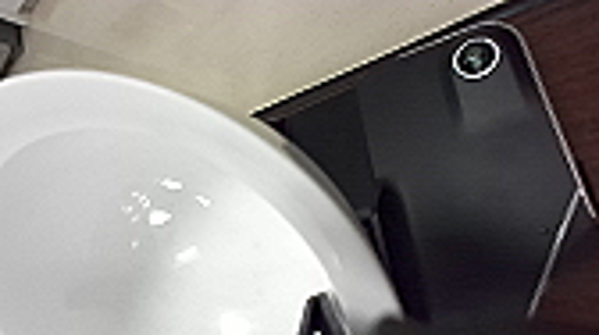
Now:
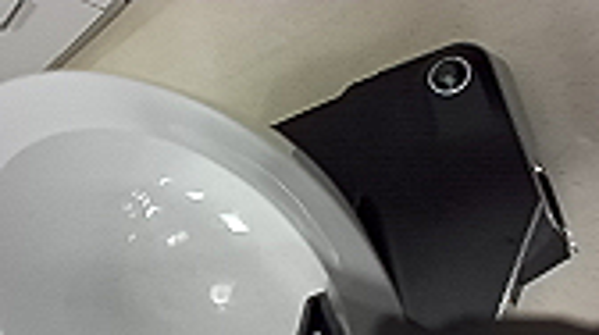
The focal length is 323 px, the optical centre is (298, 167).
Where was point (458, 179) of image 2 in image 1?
[486, 168]
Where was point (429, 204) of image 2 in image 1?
[455, 194]
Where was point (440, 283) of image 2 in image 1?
[467, 276]
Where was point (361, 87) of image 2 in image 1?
[380, 73]
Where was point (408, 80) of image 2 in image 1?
[430, 64]
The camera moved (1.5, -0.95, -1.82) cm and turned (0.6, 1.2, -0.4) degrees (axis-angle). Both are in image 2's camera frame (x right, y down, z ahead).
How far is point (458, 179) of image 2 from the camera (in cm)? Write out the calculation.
In image 1: (486, 168)
Lens distortion: small
With the camera's turn undone = (486, 168) rotated by (-0.6, -1.2, 0.4) degrees = (477, 173)
Shift in x = 477 - 458 = 19 px
Pixels from centre = 477 - 298 = 179 px
Depth = (focal length * move right - pixels from centre * move ahead) / shift = (323 * 1.5 - 179 * (-1.82)) / 19 = (484.5 - (-325.78)) / 19 = 810.28 / 19 = 42.6 cm
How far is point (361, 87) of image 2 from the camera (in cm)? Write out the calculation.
In image 1: (380, 73)
Lens distortion: small
With the camera's turn undone = (380, 73) rotated by (-0.6, -1.2, 0.4) degrees = (373, 78)
Shift in x = 373 - 361 = 12 px
Pixels from centre = 373 - 298 = 75 px
Depth = (focal length * move right - pixels from centre * move ahead) / shift = (323 * 1.5 - 75 * (-1.82)) / 12 = (484.5 - (-136.5)) / 12 = 621 / 12 = 51.8 cm
